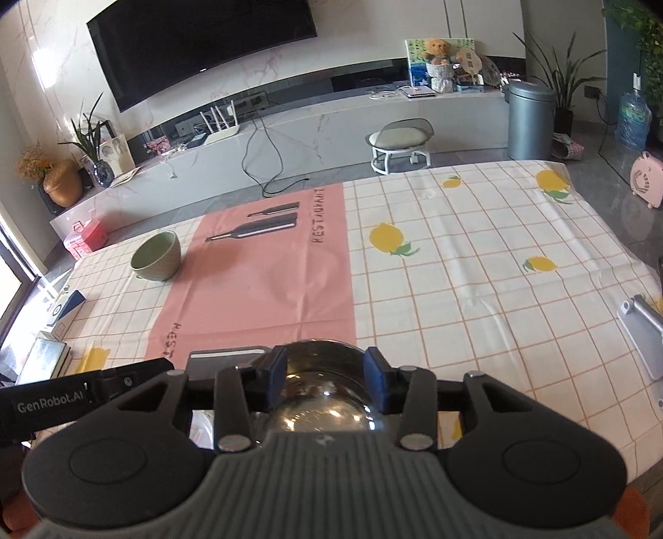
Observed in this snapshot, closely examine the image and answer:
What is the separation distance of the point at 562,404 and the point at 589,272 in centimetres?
19.4

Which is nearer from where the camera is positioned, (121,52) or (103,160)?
(121,52)

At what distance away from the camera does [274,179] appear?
5.071 feet

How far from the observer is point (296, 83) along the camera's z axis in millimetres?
1413

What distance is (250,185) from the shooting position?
1.56 m

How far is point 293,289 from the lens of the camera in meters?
0.40

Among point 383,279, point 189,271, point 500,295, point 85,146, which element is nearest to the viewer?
point 500,295

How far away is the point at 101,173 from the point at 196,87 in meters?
0.82

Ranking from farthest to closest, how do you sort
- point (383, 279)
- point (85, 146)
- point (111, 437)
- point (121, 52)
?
1. point (85, 146)
2. point (121, 52)
3. point (383, 279)
4. point (111, 437)

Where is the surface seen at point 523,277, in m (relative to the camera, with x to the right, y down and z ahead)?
(0.240, -0.003, 0.323)

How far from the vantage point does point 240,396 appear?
0.242ft

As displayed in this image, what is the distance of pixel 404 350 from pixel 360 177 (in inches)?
47.92

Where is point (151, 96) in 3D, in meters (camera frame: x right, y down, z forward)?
(-0.961, -1.006, 1.290)

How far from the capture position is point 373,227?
44.8 centimetres

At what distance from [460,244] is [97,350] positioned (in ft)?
1.90

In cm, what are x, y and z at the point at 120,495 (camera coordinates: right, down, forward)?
(-3.5, 3.7, 3.4)

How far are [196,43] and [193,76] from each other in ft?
0.75

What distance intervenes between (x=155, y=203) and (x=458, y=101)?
174.4 cm

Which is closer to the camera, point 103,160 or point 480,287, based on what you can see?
point 480,287

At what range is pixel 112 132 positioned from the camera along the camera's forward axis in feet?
4.86

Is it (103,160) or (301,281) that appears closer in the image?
(301,281)

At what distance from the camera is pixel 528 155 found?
3.832 feet

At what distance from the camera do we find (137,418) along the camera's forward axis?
57 millimetres
